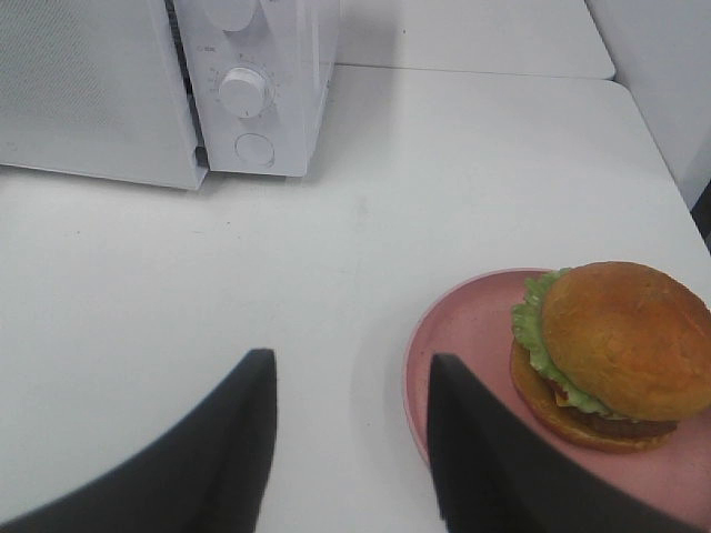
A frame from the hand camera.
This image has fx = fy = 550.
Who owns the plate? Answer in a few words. Can't tell from the photo.
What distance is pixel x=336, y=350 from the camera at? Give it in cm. 41.1
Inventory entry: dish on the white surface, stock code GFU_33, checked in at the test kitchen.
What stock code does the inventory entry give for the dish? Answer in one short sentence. The stock code is GFU_33.
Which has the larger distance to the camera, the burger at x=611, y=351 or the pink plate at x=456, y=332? pink plate
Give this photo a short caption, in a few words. Burger on a pink plate
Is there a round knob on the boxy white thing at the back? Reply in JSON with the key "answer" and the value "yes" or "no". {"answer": "yes"}
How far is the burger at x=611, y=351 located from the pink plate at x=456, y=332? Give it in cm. 12.8
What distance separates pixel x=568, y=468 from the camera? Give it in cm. 7.6
